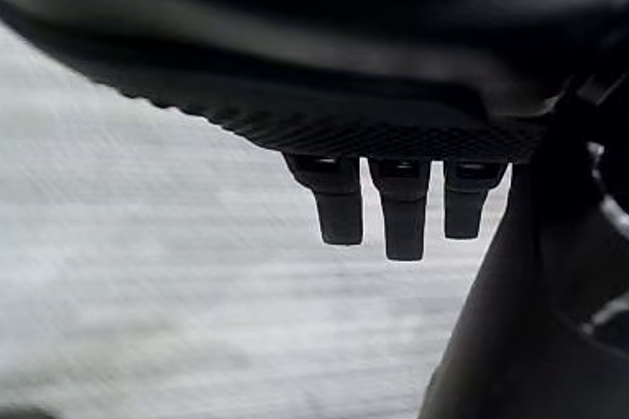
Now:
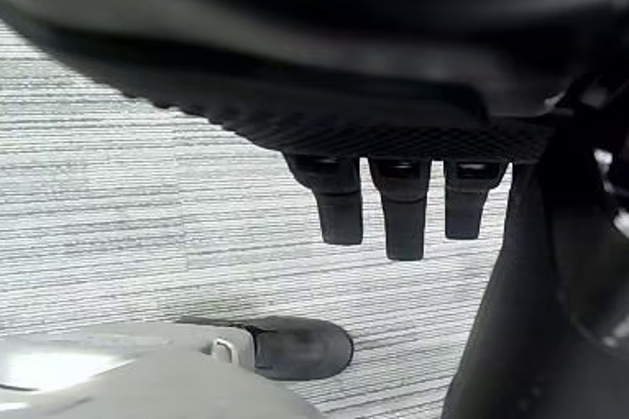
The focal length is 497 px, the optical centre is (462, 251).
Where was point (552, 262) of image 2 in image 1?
on the gripper
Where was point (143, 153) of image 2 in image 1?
hidden
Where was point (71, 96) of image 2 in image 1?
hidden
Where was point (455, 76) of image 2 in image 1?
on the gripper
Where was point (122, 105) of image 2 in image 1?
hidden
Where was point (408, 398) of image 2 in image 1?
out of view
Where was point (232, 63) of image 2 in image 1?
on the gripper
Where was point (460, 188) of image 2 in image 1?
on the gripper
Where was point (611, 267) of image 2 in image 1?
on the gripper
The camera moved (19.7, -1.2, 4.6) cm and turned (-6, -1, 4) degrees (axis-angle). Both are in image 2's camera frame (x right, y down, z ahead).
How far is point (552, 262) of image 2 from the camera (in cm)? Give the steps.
Same point in image 1: it moves with the camera, so can't triangulate
Estimated depth: about 6.5 cm
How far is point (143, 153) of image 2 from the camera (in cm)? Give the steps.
Same point in image 1: hidden, so can't triangulate
Estimated depth: about 53.1 cm
